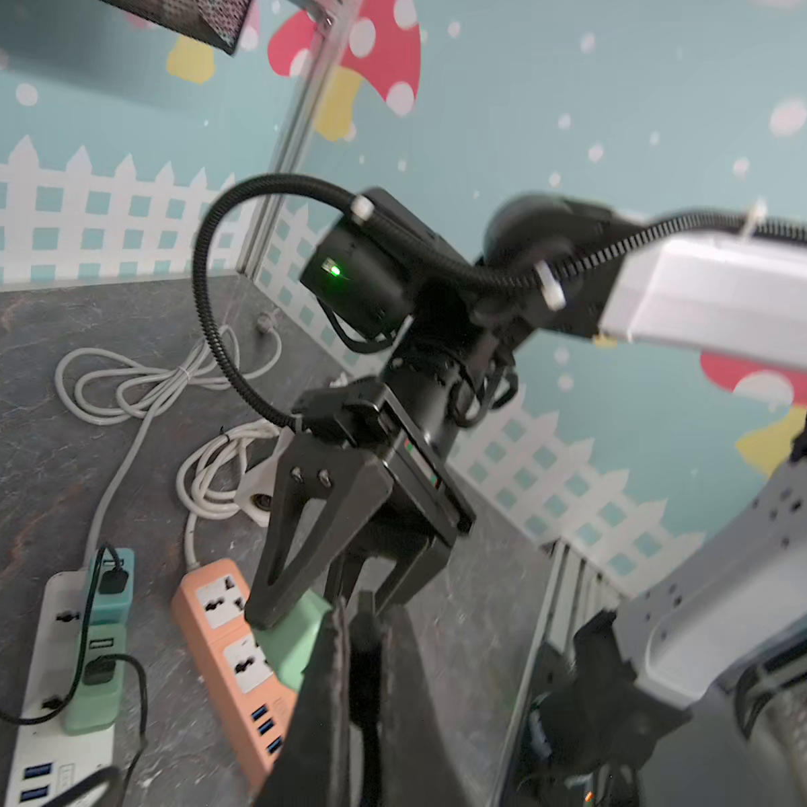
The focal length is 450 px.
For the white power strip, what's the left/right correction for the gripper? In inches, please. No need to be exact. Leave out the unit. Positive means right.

-7

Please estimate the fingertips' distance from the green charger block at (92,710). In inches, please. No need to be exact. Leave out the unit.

10

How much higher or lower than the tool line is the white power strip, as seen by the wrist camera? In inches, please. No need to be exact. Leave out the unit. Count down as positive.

+8

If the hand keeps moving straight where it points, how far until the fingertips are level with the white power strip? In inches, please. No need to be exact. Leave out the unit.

3

